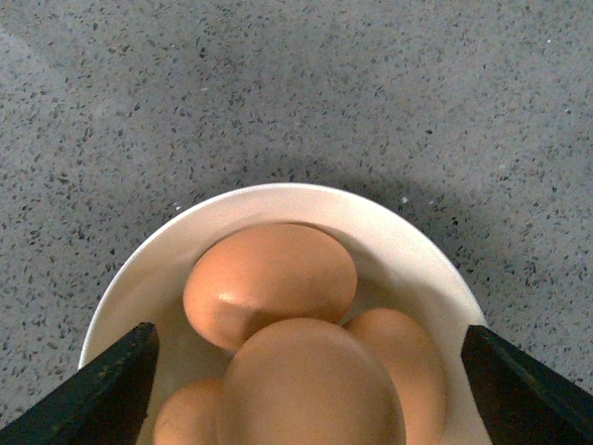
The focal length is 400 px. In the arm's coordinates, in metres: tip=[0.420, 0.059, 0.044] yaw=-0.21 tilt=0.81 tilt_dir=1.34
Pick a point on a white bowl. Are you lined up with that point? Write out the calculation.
White bowl: at (405, 273)
Going straight down, the gripper lands at: (302, 336)
Offset right in the image ~ 0.036 m
Offset up in the image ~ 0.022 m
Image right, in the arm's axes = (cos(yaw), sin(yaw)) = (cos(-0.21), sin(-0.21)) = (0.978, -0.208)
Image up, in the arm's axes = (-sin(yaw), cos(yaw)) = (0.208, 0.978)
Move = offset right * image right + offset up * image up = 0.036 * (0.978, -0.208) + 0.022 * (0.208, 0.978) = (0.040, 0.014) m
New position = tip + move = (0.420, 0.059) + (0.040, 0.014) = (0.460, 0.073) m
Distance to move = sqrt(0.040**2 + 0.014**2) = 0.042 m
Lined up (within 0.02 m)? 0.042 >= 0.02, so no
